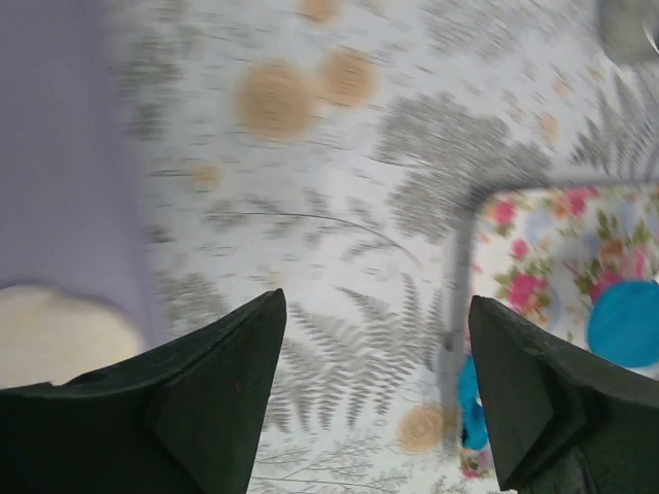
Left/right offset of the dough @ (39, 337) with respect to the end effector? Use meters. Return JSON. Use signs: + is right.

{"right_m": -0.157}

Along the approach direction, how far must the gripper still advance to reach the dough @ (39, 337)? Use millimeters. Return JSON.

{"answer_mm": 19}

